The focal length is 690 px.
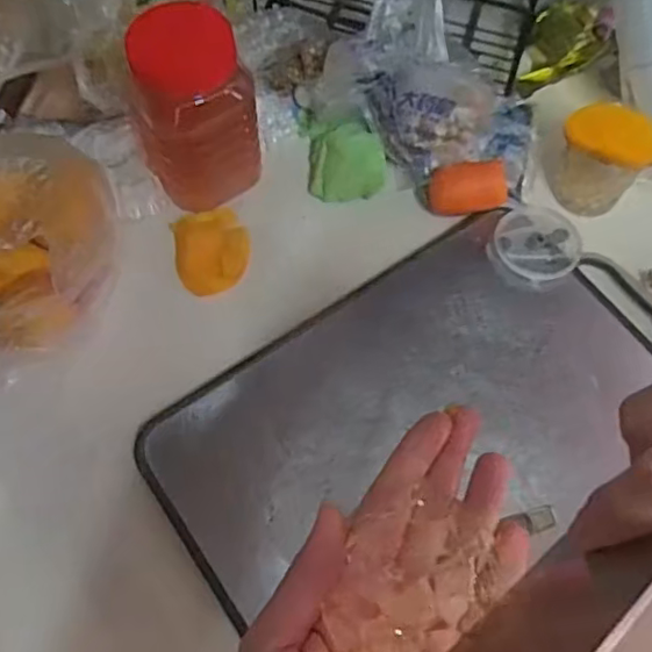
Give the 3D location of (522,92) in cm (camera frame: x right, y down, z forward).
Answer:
(21.4, -25.5, 76.3)

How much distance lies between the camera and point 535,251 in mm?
660

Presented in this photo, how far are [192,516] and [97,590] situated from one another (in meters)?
0.092

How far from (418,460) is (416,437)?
0.010 meters

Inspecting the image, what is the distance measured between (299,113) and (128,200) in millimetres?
207

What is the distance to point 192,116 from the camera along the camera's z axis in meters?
0.621

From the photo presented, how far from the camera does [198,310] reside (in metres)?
0.655

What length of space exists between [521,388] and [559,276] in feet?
0.390

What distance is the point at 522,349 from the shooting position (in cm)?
63.7

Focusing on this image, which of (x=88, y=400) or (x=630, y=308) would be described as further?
(x=630, y=308)

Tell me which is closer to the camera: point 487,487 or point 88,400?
point 487,487

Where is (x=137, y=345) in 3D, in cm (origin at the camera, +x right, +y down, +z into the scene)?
(-16.8, 1.8, 62.0)

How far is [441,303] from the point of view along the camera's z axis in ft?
2.101

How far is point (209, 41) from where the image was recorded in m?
0.604

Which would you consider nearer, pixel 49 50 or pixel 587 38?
pixel 49 50

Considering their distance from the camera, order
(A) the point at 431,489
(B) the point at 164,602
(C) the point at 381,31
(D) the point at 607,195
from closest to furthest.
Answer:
1. (A) the point at 431,489
2. (B) the point at 164,602
3. (C) the point at 381,31
4. (D) the point at 607,195

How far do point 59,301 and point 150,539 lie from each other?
0.696 feet

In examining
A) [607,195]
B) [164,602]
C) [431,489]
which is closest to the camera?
[431,489]

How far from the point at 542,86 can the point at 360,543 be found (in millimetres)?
633

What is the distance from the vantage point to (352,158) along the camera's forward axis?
68.8 centimetres

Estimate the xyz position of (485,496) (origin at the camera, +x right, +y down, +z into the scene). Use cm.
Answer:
(6.8, 7.3, 29.2)

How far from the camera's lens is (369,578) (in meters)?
0.266

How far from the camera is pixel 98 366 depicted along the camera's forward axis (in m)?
0.594
